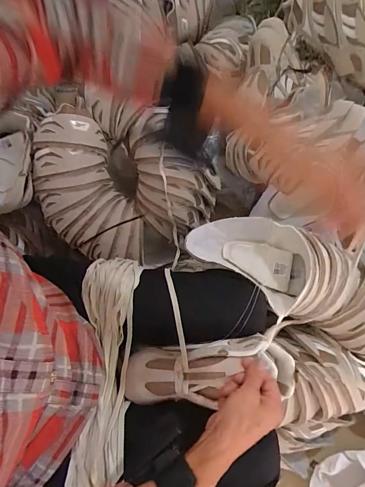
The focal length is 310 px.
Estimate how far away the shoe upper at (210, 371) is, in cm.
47.1
